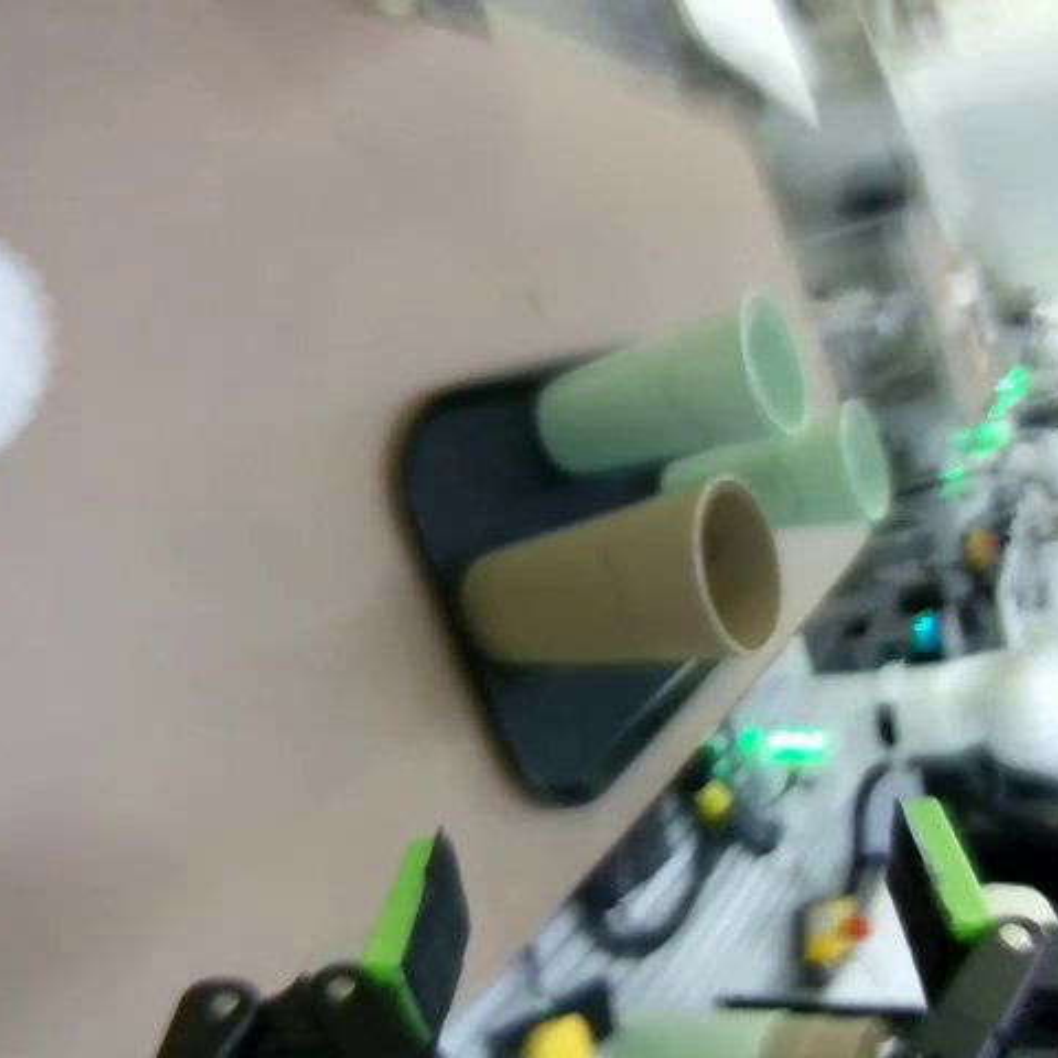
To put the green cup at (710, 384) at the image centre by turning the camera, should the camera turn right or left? Right
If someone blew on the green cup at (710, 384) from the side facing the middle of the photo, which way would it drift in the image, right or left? Right
